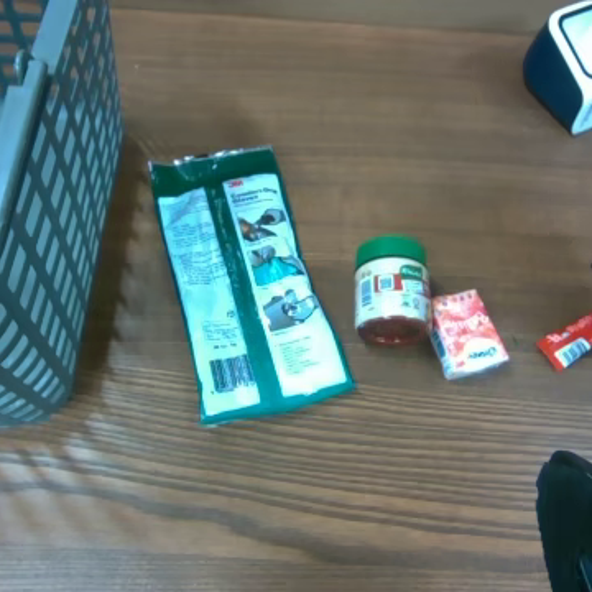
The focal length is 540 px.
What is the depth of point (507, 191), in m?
0.59
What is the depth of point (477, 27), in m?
0.71
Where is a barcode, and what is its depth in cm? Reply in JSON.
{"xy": [232, 372], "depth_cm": 47.3}
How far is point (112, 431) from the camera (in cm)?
46.4
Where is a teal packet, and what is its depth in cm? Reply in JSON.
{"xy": [265, 346], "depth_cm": 48.5}
